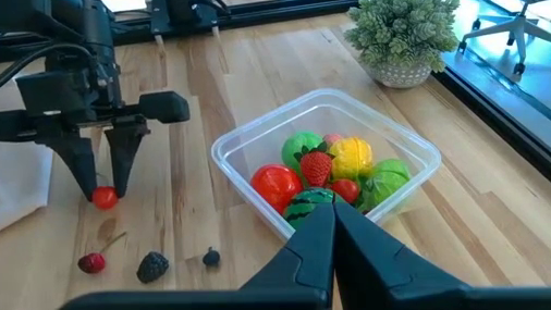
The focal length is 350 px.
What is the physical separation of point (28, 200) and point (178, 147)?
166 mm

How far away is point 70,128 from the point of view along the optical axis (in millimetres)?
354

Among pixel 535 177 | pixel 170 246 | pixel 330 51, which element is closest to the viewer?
pixel 170 246

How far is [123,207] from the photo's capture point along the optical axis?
0.39 m

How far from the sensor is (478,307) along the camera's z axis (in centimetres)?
3.4

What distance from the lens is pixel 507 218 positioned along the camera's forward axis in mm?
343

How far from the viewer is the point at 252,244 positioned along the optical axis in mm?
346

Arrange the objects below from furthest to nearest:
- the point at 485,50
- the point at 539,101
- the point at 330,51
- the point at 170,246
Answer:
the point at 485,50 → the point at 539,101 → the point at 330,51 → the point at 170,246

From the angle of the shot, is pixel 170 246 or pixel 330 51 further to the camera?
pixel 330 51

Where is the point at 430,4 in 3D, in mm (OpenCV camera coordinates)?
(197, -191, 437)

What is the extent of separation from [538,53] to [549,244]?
284.3 cm

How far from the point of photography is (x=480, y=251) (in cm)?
31.9

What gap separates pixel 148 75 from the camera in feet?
1.97

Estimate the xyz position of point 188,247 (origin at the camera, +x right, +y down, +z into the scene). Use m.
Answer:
(-0.083, 0.090, 0.349)

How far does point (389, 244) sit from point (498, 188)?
37.1 cm

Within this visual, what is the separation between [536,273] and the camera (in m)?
0.30

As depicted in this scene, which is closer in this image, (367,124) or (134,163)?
(367,124)

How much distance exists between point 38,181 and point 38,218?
1.98 inches

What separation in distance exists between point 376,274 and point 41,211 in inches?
16.94

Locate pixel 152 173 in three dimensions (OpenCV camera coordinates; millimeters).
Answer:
(-143, 22, 428)

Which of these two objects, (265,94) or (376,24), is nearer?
(376,24)

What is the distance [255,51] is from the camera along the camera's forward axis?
0.64 m

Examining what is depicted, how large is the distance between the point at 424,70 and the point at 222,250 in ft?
1.19
